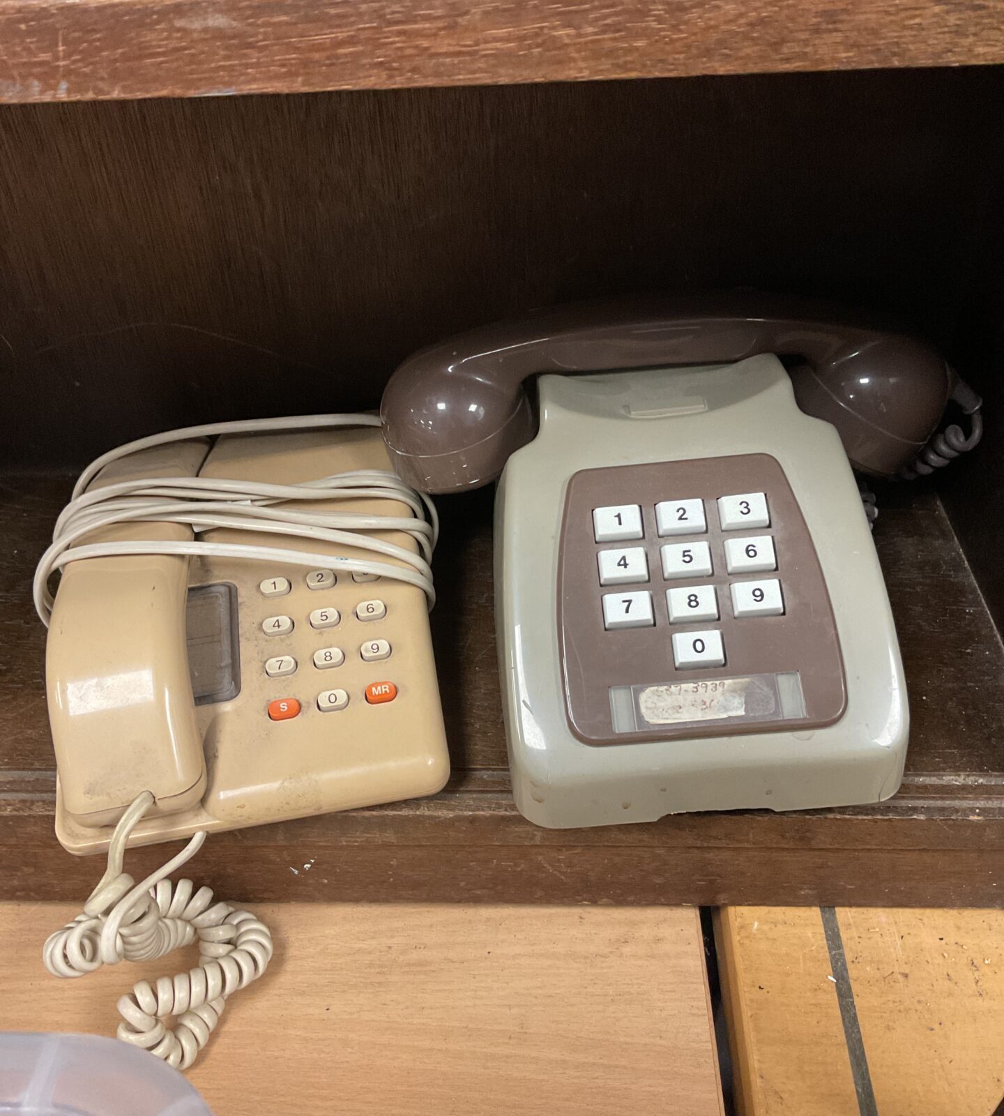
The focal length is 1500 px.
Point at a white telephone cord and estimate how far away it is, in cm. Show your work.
Location: (245, 511)
Edge pixels: (61, 515), (435, 511)
Size in pixels = sqrt((435 - 61)**2 + (515 - 511)**2) = 374 px
True size ~ 16.3 cm
Distance from the camera = focal length * true size / size in pixels = 1500 * 16.3 / 374 = 65.4 cm
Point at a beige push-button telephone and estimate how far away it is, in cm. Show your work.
Location: (226, 679)
Edge pixels: (128, 1041), (302, 420)
Size in pixels = sqrt((302 - 128)**2 + (1041 - 420)**2) = 645 px
True size ~ 26.6 cm
Distance from the camera = focal length * true size / size in pixels = 1500 * 26.6 / 645 = 61.9 cm
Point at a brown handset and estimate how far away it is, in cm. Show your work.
Location: (814, 346)
Edge pixels: (386, 390), (953, 373)
Size in pixels = sqrt((953 - 386)**2 + (390 - 373)**2) = 567 px
True size ~ 23.7 cm
Distance from the camera = focal length * true size / size in pixels = 1500 * 23.7 / 567 = 62.7 cm
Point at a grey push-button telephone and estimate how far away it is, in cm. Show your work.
Location: (686, 547)
Edge pixels: (611, 310), (767, 806)
Size in pixels = sqrt((767 - 611)**2 + (806 - 310)**2) = 520 px
True size ~ 20.6 cm
Distance from the camera = focal length * true size / size in pixels = 1500 * 20.6 / 520 = 59.4 cm
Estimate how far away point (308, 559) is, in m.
0.631
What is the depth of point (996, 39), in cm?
44.2
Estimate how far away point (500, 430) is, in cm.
63.3
